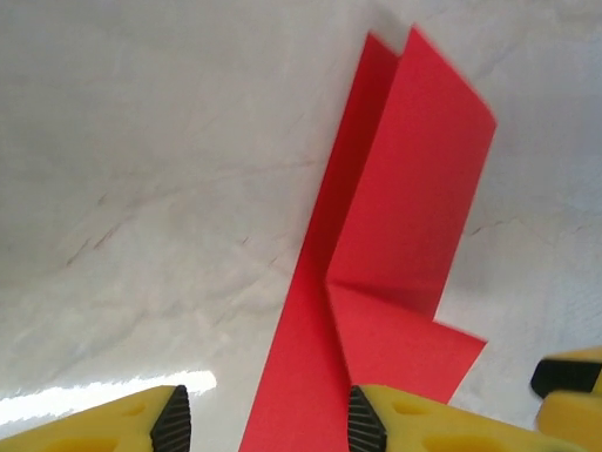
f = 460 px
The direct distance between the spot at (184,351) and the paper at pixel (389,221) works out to 10.3 centimeters.
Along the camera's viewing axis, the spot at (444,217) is 23.0 centimeters out.
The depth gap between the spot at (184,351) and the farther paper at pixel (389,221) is 5.6 centimeters.
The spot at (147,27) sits 12.5 centimeters from the camera.
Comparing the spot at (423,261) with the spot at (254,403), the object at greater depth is the spot at (423,261).
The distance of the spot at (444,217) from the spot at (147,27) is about 16.1 centimeters.
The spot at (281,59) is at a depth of 15.6 centimeters.
